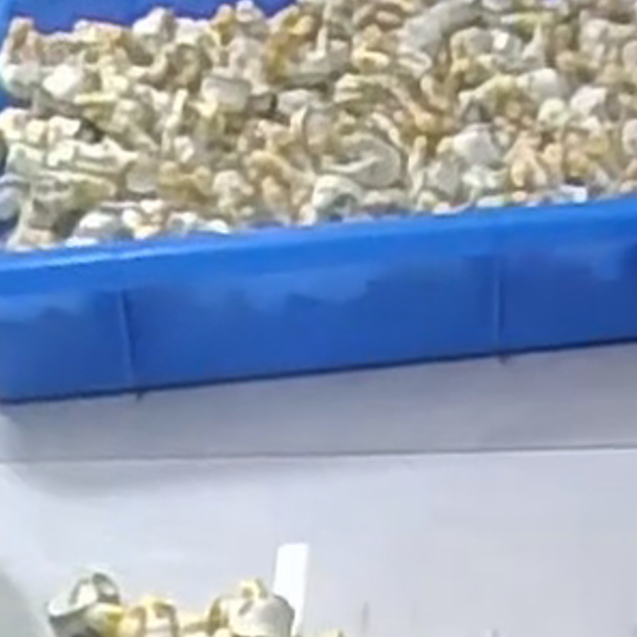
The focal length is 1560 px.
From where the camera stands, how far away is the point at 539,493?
19.17 inches

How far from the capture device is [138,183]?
1.818ft

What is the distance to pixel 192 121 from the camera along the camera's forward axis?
1.932ft

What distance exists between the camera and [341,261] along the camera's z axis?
510mm

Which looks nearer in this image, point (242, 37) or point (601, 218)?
point (601, 218)

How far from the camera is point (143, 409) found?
1.751 feet

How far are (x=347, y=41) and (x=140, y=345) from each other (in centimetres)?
19.6

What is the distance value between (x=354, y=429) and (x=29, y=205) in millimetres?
142

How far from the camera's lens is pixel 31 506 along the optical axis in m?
0.50

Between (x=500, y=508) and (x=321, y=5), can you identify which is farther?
(x=321, y=5)

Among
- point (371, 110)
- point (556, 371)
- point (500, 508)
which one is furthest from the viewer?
point (371, 110)

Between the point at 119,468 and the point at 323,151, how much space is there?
0.14 m

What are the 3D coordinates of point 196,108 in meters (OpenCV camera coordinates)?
(-0.045, -0.079, 0.592)

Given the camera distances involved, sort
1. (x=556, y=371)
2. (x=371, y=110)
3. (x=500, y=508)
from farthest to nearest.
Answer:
(x=371, y=110)
(x=556, y=371)
(x=500, y=508)

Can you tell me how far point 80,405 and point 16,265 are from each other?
0.07m

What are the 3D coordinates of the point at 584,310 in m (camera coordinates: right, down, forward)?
(0.092, -0.002, 0.534)

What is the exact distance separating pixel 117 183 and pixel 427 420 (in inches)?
5.45

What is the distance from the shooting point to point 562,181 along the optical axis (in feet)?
1.78

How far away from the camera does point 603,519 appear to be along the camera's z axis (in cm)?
47.7

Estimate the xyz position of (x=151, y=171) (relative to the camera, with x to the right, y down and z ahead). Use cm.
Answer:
(-5.8, -5.2, 55.4)

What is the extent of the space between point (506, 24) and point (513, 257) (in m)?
0.19

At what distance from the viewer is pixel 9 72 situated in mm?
621
